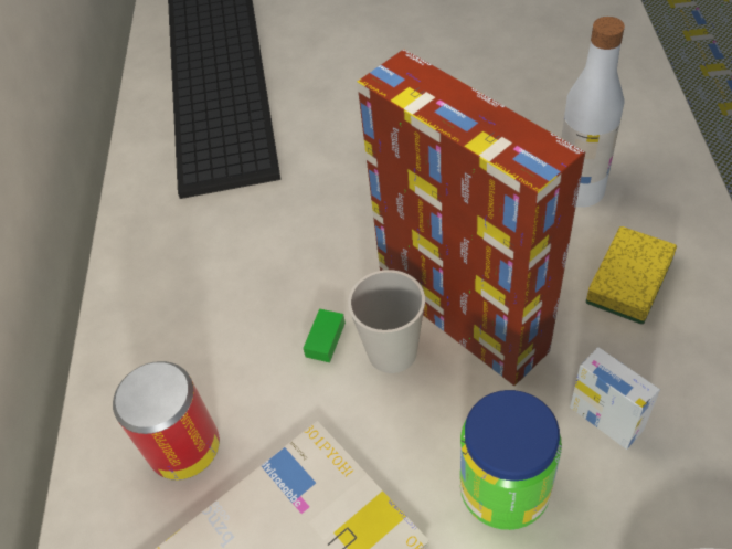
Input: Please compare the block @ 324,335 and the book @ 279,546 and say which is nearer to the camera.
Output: book
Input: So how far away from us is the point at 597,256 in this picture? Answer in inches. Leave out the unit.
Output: 36.0
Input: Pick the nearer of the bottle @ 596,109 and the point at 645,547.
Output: point at 645,547
